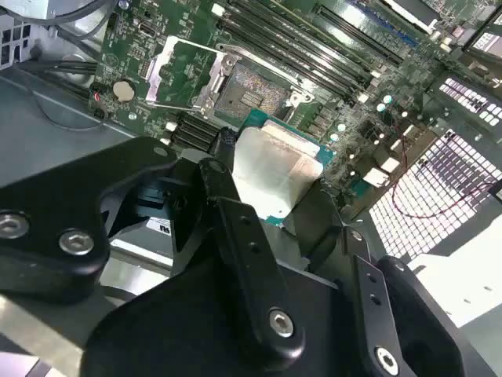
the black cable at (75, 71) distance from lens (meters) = 0.301
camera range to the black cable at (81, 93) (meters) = 0.318
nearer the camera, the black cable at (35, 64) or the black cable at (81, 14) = black cable at (81, 14)
